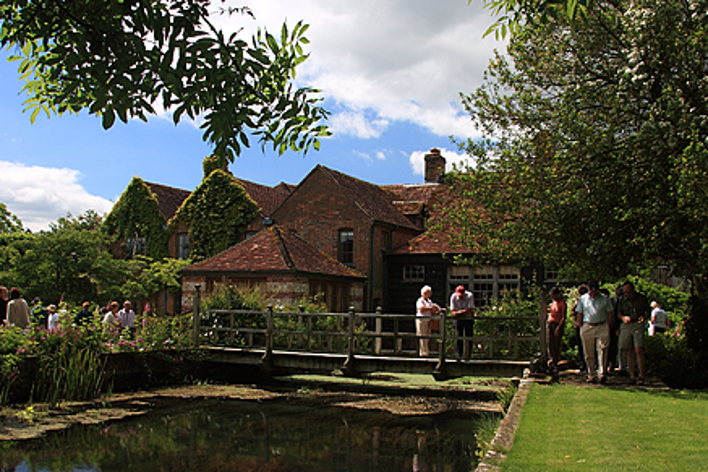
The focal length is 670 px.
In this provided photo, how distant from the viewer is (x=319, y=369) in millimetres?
16741

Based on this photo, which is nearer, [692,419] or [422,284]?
[692,419]

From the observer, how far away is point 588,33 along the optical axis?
53.4 feet

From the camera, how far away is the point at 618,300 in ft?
45.2

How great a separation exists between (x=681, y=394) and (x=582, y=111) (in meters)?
7.16

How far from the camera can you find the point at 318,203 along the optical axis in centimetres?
3250

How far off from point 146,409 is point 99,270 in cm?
1363

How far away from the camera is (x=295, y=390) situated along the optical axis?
1718cm

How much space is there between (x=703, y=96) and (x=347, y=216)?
61.7ft

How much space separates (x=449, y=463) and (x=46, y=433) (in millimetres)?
6397

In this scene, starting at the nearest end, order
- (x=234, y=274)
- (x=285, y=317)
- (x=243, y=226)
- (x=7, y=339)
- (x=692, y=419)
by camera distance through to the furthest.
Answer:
(x=692, y=419) < (x=7, y=339) < (x=285, y=317) < (x=234, y=274) < (x=243, y=226)

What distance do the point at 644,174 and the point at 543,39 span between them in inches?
168

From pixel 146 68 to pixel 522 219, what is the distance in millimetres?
13073

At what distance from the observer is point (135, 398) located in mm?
14616

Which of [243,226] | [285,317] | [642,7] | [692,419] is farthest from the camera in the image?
[243,226]

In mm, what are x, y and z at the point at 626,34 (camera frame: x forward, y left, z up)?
(15416, -6240, 4601)

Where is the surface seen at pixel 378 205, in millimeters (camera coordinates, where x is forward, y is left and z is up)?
(33445, -1209, 1521)

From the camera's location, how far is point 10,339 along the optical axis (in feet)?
42.6

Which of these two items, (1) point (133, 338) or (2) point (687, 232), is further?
(1) point (133, 338)

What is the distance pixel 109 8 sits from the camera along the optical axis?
3713 millimetres

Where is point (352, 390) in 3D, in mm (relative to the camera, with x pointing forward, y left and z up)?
(17322, 41, -3976)

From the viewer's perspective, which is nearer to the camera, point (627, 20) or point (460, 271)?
point (627, 20)

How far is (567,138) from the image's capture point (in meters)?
15.9
